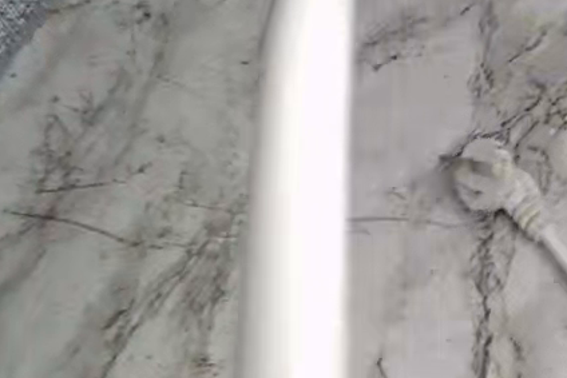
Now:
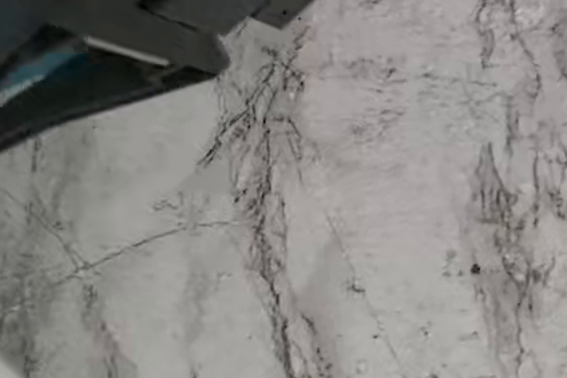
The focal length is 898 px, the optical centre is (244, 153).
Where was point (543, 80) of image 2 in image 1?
out of view
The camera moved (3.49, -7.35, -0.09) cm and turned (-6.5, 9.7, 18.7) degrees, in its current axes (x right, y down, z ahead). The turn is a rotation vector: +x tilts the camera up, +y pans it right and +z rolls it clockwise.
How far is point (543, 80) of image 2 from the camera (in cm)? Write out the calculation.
Match in image 1: out of view, so can't triangulate
Depth ≈ 44.1 cm
